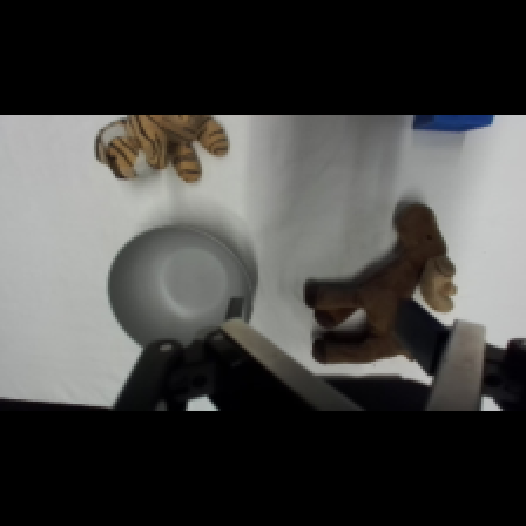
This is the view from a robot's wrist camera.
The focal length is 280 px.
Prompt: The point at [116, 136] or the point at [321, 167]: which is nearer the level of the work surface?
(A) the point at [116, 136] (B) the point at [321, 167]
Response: B

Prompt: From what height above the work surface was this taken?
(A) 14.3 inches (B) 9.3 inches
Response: A

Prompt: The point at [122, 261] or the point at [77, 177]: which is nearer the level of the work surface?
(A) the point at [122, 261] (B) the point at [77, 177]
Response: B

